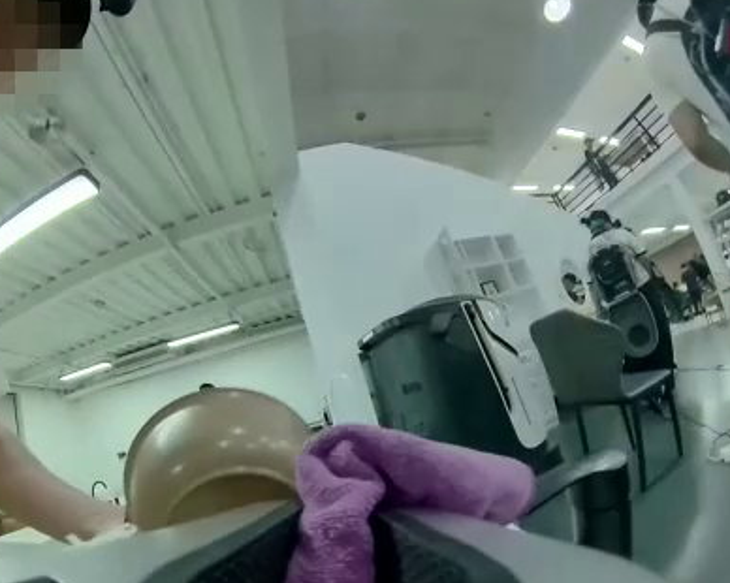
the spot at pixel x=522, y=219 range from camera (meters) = 2.8
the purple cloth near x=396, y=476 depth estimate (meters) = 0.1
